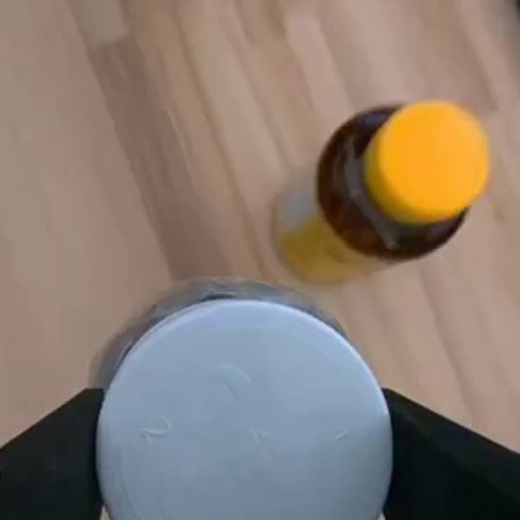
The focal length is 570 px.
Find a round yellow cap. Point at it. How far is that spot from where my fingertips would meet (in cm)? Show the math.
Where the fingertips would meet: at (246, 413), depth ~ 10.9 cm
Round yellow cap: at (427, 158), depth ~ 21.8 cm
Forward = object depth - fingertip depth = 21.8 - 10.9 = 10.9 cm
Right of the fingertips ~ 8.1 cm
Down from the fingertips ~ -8.1 cm
Straight-line distance = sqrt(forward**2 + right**2 + down**2) = sqrt(10.9**2 + 8.1**2 + (-8.1)**2) = 15.8 cm
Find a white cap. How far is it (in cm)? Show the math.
Pixel: (242, 443)
Edge pixels: (97, 451), (391, 451)
Size in pixels = 391 - 97 = 294 px
Real size ~ 4.7 cm
Distance = focal length * real size / size in pixels = 570 * 4.7 / 294 = 9.1 cm
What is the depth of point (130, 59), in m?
0.349
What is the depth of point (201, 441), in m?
0.087
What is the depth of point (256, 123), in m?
0.353
